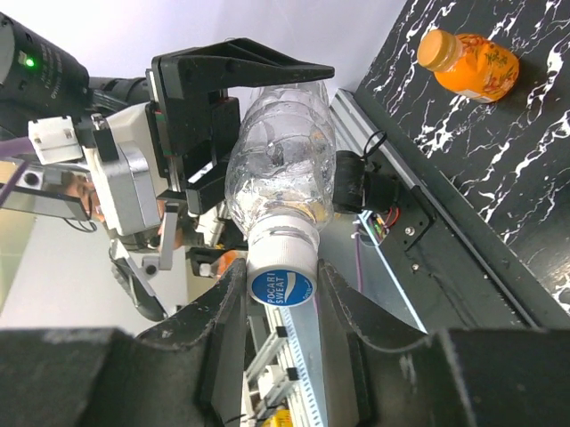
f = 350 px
### If the bottle at (469, 64) were pushed straight away from the cap at (283, 242), which way would it move from the camera's view, left or right?
1. left
2. right
2

### To back away from the bottle at (469, 64), should the gripper move toward the left or right side of the image?
1. left
2. right
1

### If this image loads line by line from the bottom up, which of the blue label at (286, 288) or the bottle at (469, 64) appears on screen first?
1. the blue label
2. the bottle
1

